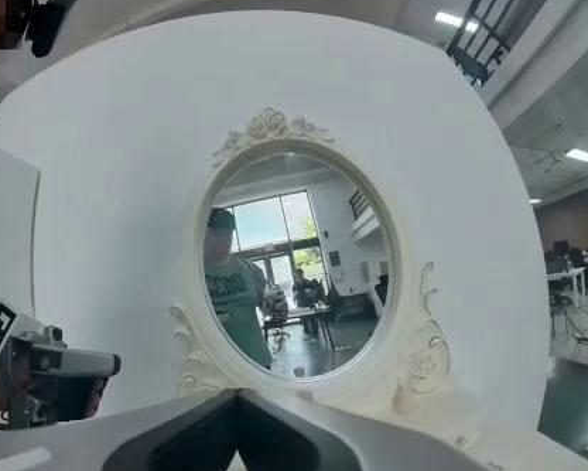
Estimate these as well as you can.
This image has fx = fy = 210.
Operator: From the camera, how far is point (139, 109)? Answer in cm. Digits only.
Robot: 58.1
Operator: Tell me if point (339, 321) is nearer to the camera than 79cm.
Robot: yep
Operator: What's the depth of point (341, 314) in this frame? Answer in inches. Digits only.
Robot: 19.1
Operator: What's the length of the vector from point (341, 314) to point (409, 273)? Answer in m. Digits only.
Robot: 0.176
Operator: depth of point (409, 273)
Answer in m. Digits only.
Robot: 0.460
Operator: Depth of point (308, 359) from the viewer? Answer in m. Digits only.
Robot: 0.443
